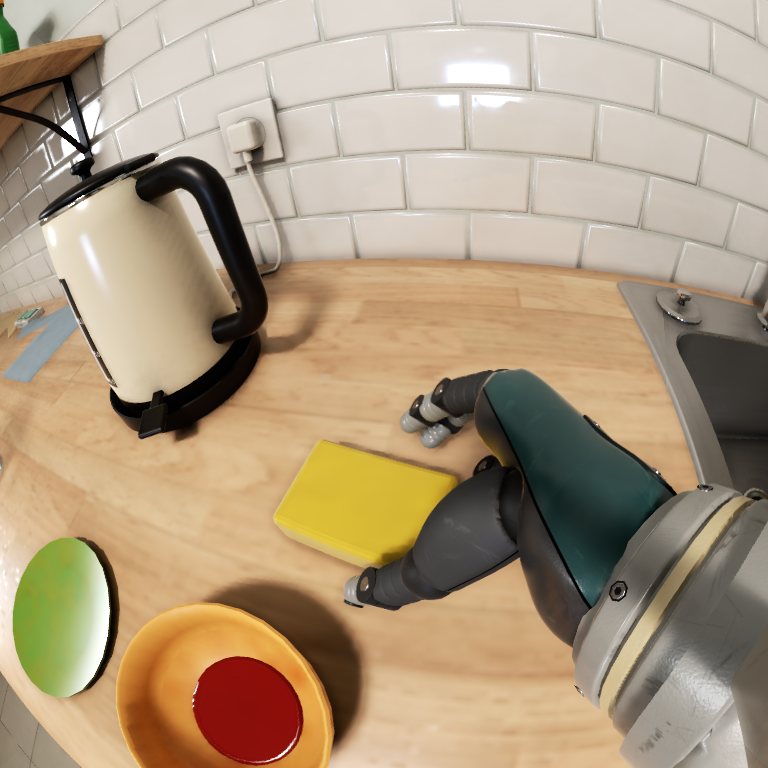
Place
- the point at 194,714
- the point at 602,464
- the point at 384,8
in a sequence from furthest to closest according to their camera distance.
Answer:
the point at 384,8
the point at 194,714
the point at 602,464

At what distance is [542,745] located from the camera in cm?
10.3

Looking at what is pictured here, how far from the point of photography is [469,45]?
0.251 meters

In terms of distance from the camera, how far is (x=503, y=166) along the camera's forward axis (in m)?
0.348

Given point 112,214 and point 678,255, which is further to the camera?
point 678,255

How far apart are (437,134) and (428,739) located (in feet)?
1.690

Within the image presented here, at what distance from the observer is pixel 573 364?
0.291 m

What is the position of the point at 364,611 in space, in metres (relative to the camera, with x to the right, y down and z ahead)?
(-0.011, 0.128, 0.175)

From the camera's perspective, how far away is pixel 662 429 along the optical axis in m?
0.228

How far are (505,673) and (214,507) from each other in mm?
218

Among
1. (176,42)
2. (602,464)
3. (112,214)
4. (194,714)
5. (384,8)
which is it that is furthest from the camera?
(176,42)

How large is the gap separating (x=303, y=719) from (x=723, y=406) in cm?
58.8

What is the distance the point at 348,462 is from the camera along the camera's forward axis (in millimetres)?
214

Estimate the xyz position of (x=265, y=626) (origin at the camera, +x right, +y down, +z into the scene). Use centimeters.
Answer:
(-5.4, 11.2, 13.3)

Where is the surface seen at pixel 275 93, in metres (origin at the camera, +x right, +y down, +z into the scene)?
(-0.132, -0.353, 0.323)

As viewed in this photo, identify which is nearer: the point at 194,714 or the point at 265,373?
the point at 194,714

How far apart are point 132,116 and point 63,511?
0.548m

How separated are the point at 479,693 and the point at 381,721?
53 millimetres

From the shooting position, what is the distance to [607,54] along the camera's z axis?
21.2 cm

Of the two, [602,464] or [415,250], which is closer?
[602,464]

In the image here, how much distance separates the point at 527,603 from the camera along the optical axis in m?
0.165

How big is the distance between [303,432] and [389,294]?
0.661 feet

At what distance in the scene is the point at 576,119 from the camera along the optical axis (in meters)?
0.282
